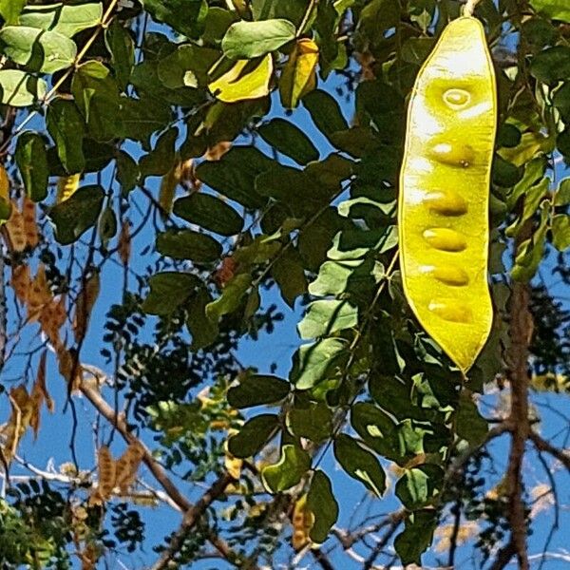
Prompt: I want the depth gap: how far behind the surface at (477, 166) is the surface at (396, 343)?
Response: 280mm

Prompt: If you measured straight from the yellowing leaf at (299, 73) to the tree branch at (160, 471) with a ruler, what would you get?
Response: 1209mm

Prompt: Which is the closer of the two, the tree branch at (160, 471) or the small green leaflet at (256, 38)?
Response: the small green leaflet

